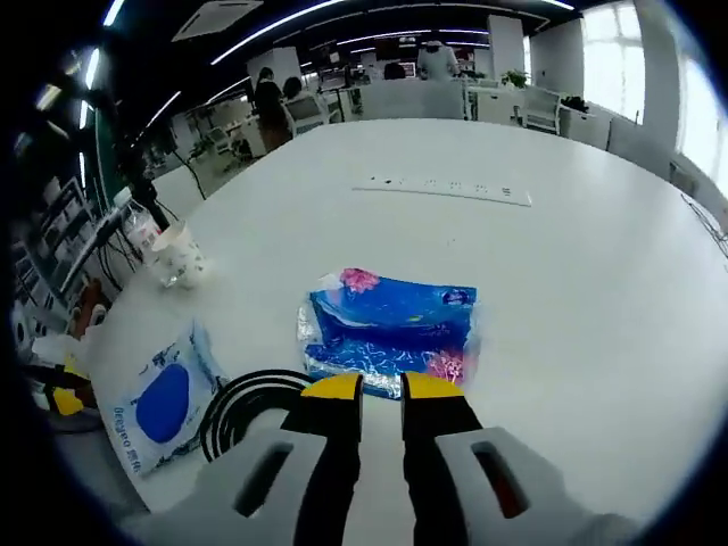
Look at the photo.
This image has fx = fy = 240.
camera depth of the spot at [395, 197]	0.374 m
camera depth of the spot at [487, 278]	0.236 m
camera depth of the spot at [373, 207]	0.362 m
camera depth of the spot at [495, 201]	0.334 m
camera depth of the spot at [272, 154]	0.754 m
